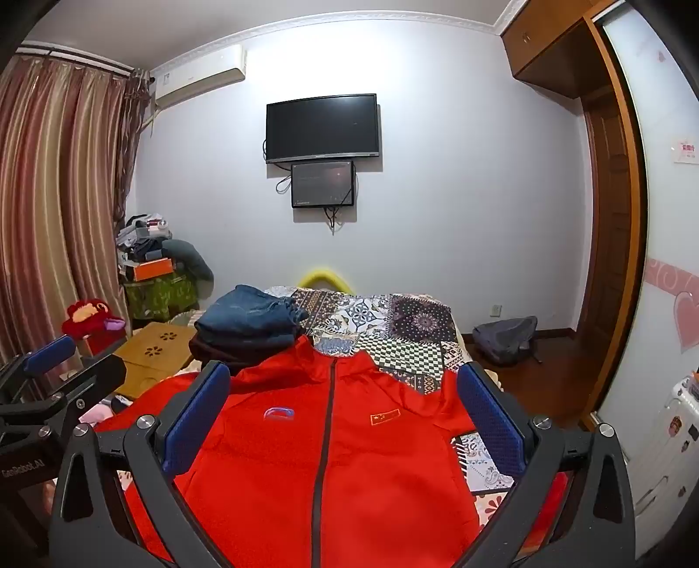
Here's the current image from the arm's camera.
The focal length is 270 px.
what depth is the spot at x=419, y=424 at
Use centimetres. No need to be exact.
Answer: Looks like 40 centimetres.
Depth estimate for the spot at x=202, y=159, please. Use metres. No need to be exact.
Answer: 1.66 metres, roughly.
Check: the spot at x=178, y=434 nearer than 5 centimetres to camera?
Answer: no
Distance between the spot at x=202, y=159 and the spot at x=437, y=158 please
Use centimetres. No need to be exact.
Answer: 168 centimetres or so.
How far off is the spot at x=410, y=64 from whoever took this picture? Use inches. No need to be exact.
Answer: I'd estimate 52 inches.
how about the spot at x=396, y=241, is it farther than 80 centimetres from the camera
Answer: yes
